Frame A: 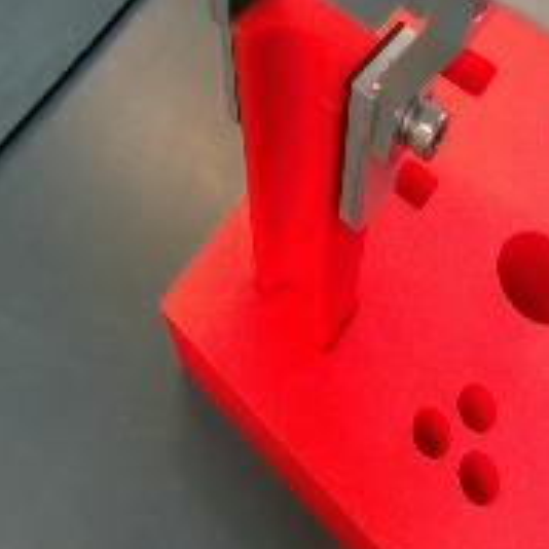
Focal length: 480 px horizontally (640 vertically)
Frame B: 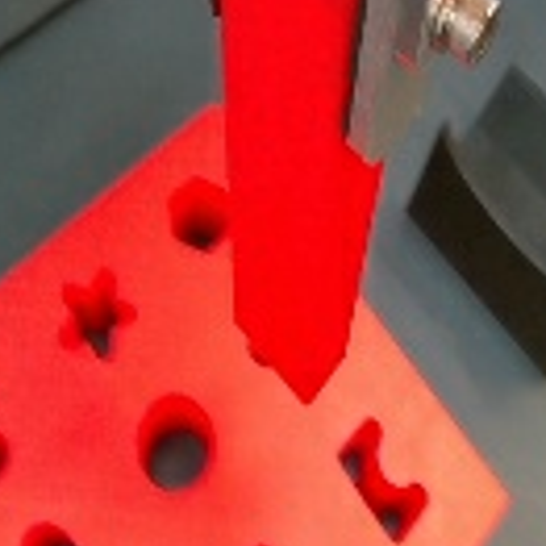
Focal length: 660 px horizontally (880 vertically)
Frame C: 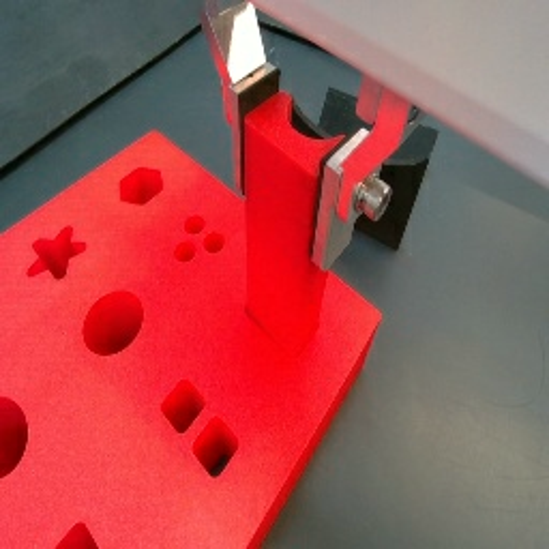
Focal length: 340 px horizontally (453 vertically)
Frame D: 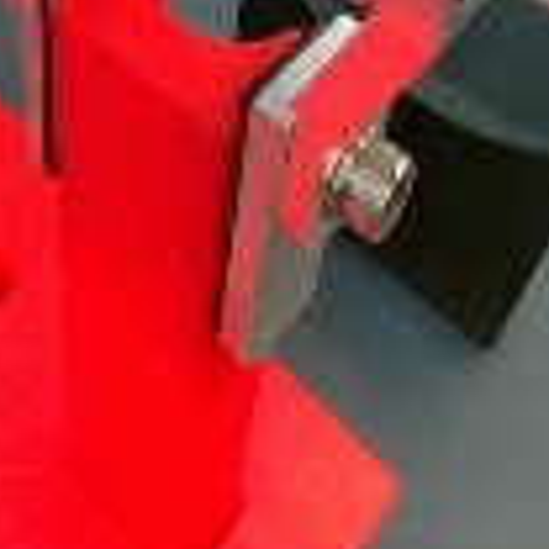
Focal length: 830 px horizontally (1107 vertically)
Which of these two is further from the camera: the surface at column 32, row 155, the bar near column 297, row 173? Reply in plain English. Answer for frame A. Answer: Looking at the surface at column 32, row 155 and the bar near column 297, row 173, the one further back is the surface at column 32, row 155.
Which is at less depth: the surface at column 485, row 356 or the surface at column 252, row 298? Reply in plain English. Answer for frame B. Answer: Looking at the surface at column 485, row 356 and the surface at column 252, row 298, the camera sits closer to the surface at column 252, row 298.
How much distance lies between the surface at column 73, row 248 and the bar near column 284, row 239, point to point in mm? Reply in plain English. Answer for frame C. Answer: The direct distance between the surface at column 73, row 248 and the bar near column 284, row 239 works out to 161 millimetres.
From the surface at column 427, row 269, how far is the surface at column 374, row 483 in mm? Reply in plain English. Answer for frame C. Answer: Between the surface at column 427, row 269 and the surface at column 374, row 483, the distance is 147 millimetres.
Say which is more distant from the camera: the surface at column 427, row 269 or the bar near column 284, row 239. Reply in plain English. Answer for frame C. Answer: From the camera's viewpoint, the farther of the surface at column 427, row 269 and the bar near column 284, row 239 is the surface at column 427, row 269.
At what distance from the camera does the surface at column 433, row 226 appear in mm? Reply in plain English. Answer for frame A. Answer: The surface at column 433, row 226 is at a depth of 211 millimetres.
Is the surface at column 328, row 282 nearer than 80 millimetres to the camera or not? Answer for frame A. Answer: no
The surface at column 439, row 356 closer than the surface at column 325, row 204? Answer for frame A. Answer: no
